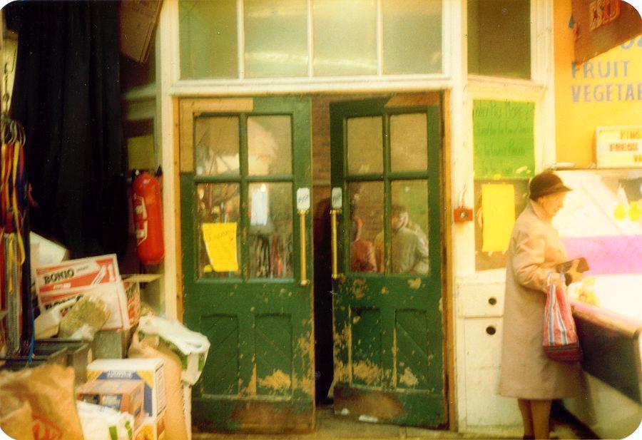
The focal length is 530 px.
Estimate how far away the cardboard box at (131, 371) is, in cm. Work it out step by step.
Opposite edges: (87, 379), (164, 379)
True size: about 38.7 cm
Size in the image = 164 - 87 = 77 px
Depth = focal length * true size / size in the image = 530 * 38.7 / 77 = 266.4 cm
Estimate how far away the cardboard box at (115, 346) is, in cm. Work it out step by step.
Opposite edges: (91, 344), (130, 344)
True size: about 20.6 cm
Size in the image = 130 - 91 = 39 px
Depth = focal length * true size / size in the image = 530 * 20.6 / 39 = 279.9 cm
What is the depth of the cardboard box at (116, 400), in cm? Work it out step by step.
Opposite edges: (78, 386), (143, 419)
True size: about 34.7 cm
Size in the image = sqrt((143 - 78)^2 + (419 - 386)^2) = 73 px
Depth = focal length * true size / size in the image = 530 * 34.7 / 73 = 251.9 cm
